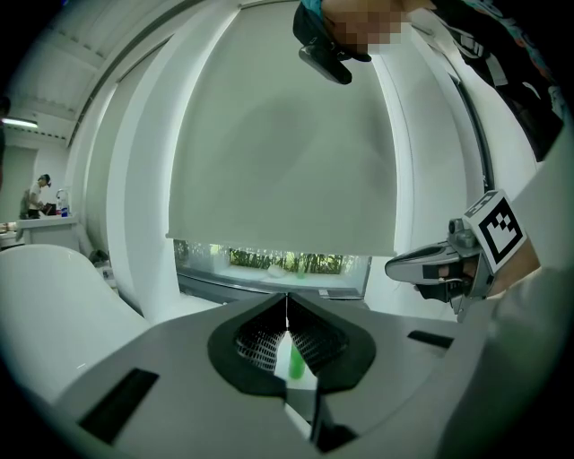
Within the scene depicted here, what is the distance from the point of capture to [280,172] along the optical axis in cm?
37.1

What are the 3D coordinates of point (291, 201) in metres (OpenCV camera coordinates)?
(0.015, -0.077, 0.373)

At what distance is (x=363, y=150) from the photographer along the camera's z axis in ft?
1.061

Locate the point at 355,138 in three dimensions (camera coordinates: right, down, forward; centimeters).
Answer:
(20.3, -26.2, 32.4)

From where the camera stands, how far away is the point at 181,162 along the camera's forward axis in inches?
17.12

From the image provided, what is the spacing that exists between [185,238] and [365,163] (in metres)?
0.653

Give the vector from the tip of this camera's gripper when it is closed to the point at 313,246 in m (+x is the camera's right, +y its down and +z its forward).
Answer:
(0.070, -0.005, 0.261)

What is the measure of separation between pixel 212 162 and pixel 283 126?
267 mm

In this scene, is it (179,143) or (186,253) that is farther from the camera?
(186,253)

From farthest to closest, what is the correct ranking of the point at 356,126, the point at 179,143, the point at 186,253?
1. the point at 186,253
2. the point at 179,143
3. the point at 356,126

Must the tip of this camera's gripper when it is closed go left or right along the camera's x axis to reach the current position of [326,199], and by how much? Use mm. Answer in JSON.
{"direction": "right", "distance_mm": 105}

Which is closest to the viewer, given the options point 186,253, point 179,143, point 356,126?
point 356,126

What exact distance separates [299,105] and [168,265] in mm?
794

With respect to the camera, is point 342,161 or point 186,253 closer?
point 342,161

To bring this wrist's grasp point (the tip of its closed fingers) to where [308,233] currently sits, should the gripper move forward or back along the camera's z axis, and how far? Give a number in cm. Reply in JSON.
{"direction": "forward", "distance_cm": 26.1}

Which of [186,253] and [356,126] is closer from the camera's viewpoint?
[356,126]

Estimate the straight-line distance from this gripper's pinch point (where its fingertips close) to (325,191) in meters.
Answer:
0.307

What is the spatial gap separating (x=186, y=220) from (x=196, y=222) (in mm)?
53

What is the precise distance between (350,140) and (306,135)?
0.129 m

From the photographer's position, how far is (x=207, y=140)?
16.05 inches

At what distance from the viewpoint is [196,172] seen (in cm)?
42.2

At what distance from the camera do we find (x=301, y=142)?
13.91 inches

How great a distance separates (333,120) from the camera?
33.0cm

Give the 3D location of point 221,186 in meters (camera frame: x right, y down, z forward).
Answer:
(-0.206, -0.136, 0.407)

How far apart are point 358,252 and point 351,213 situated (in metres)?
0.111

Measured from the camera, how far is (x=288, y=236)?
0.381m

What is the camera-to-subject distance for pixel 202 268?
0.805m
